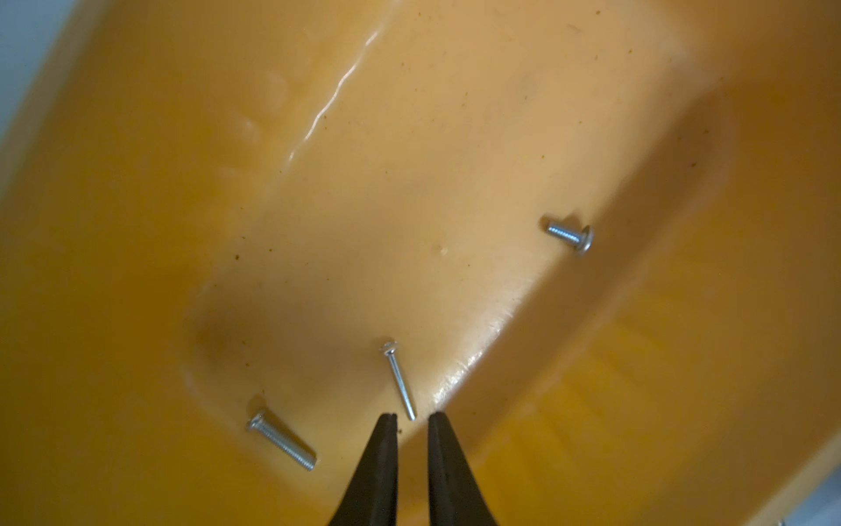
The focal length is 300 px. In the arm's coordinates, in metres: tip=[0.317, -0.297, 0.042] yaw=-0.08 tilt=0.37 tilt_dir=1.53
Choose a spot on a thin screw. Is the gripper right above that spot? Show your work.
Thin screw: pixel (397, 380)
Where the gripper would land: (418, 377)
Error right in the picture ≈ -0.009 m
Error up in the picture ≈ -0.001 m
Picture right, in the arm's axes = (cos(yaw), sin(yaw)) = (cos(-0.08), sin(-0.08)) = (0.997, -0.080)
Picture up, in the arm's axes = (-sin(yaw), cos(yaw)) = (0.080, 0.997)
Move = error right * picture right + error up * picture up = -0.009 * (0.997, -0.080) + (-0.001) * (0.080, 0.997) = (-0.009, 0.000) m
Target = tip + move = (0.317, -0.297) + (-0.009, 0.000) = (0.308, -0.297) m
Distance to move = sqrt((-0.009)^2 + 0.000^2) = 0.009 m
Lined up (within 0.02 m)? 0.009 < 0.02, so yes
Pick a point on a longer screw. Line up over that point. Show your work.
Longer screw: pixel (281, 439)
Where the gripper would land: (418, 377)
Error right in the picture ≈ -0.058 m
Error up in the picture ≈ -0.025 m
Picture right, in the arm's axes = (cos(yaw), sin(yaw)) = (cos(-0.08), sin(-0.08)) = (0.997, -0.080)
Picture up, in the arm's axes = (-sin(yaw), cos(yaw)) = (0.080, 0.997)
Move = error right * picture right + error up * picture up = -0.058 * (0.997, -0.080) + (-0.025) * (0.080, 0.997) = (-0.060, -0.020) m
Target = tip + move = (0.317, -0.297) + (-0.060, -0.020) = (0.257, -0.317) m
Distance to move = sqrt((-0.060)^2 + (-0.020)^2) = 0.063 m
Lined up already (within 0.02 m)? 0.063 >= 0.02, so no
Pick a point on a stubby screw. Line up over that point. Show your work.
Stubby screw: pixel (570, 235)
Where the gripper would land: (418, 377)
Error right in the picture ≈ 0.061 m
Error up in the picture ≈ 0.056 m
Picture right, in the arm's axes = (cos(yaw), sin(yaw)) = (cos(-0.08), sin(-0.08)) = (0.997, -0.080)
Picture up, in the arm's axes = (-sin(yaw), cos(yaw)) = (0.080, 0.997)
Move = error right * picture right + error up * picture up = 0.061 * (0.997, -0.080) + 0.056 * (0.080, 0.997) = (0.065, 0.051) m
Target = tip + move = (0.317, -0.297) + (0.065, 0.051) = (0.382, -0.246) m
Distance to move = sqrt(0.065^2 + 0.051^2) = 0.083 m
Lined up already (within 0.02 m)? 0.083 >= 0.02, so no
